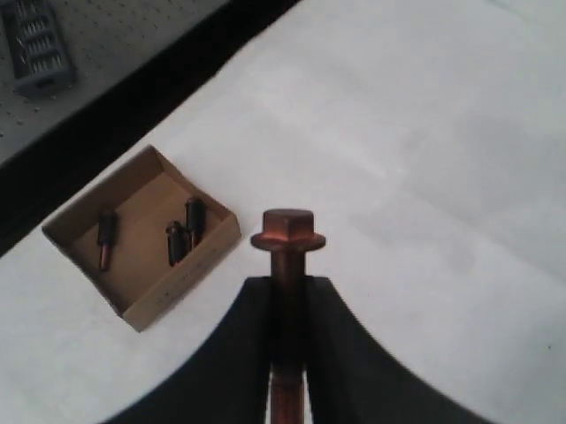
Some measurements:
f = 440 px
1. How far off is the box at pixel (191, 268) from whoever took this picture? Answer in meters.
0.456 meters
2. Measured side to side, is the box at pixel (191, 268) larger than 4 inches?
Yes
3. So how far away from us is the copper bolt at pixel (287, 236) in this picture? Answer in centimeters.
10.9 centimeters
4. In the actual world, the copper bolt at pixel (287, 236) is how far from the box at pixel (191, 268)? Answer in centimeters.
36.7 centimeters
